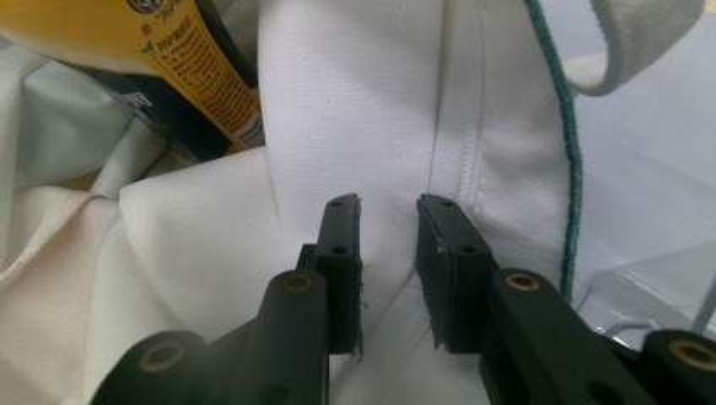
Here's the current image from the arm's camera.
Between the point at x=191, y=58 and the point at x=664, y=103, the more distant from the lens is the point at x=664, y=103.
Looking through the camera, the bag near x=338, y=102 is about 4.6 inches away.
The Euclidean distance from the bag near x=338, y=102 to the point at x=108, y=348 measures 3.8 inches.
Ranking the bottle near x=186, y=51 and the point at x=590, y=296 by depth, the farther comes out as the point at x=590, y=296.
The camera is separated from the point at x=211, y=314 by 4.0 inches.
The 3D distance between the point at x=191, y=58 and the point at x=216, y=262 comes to 2.7 inches.
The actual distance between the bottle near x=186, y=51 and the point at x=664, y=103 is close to 8.7 inches.
